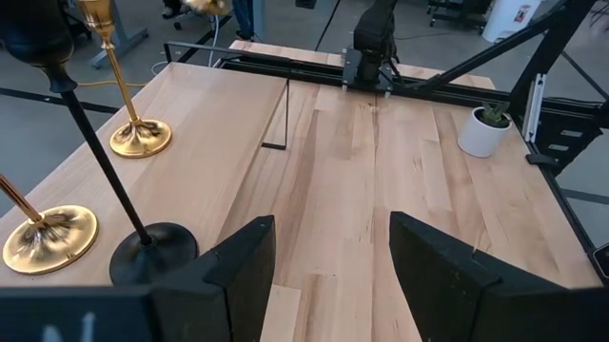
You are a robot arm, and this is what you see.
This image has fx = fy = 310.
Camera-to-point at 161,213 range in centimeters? roughly 29.8 cm
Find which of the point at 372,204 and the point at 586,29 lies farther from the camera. the point at 586,29
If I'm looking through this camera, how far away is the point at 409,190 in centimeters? roughly 54.8 cm
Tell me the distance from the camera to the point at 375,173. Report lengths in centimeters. roughly 57.2 cm
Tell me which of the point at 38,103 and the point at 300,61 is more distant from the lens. the point at 38,103
